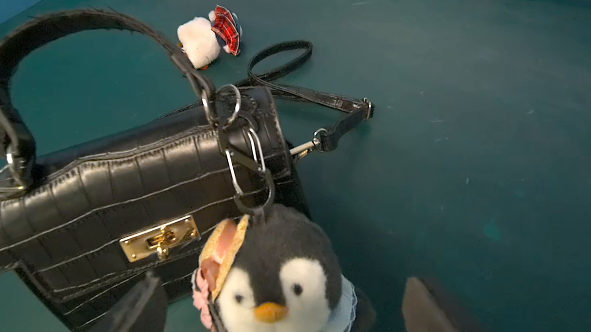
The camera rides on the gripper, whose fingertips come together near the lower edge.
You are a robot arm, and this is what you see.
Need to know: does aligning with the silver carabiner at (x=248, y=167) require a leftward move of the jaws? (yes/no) yes
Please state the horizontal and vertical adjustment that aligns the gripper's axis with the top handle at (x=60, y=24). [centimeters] The sideways and vertical offset from the gripper's axis to the top handle at (x=60, y=24) is 11.3 centimeters to the left and 5.9 centimeters up.
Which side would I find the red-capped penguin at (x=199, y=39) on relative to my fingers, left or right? From what I can see, left.
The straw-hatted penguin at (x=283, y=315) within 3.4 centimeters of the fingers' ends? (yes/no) no
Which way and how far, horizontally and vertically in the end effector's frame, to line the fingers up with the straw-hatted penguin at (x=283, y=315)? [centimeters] Move the gripper 0.3 centimeters to the right and 4.9 centimeters down.
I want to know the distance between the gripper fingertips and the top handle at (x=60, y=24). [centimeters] Around 16.5 centimeters to the top handle at (x=60, y=24).
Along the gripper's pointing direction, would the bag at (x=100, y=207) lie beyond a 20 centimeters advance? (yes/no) no
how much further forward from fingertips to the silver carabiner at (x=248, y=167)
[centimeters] I'd say 8.3 centimeters.
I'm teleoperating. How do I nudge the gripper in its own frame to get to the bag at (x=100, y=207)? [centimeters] The TCP reaches the bag at (x=100, y=207) after a tool-frame translation of 9.8 centimeters to the left, 2.7 centimeters down and 7.4 centimeters forward.
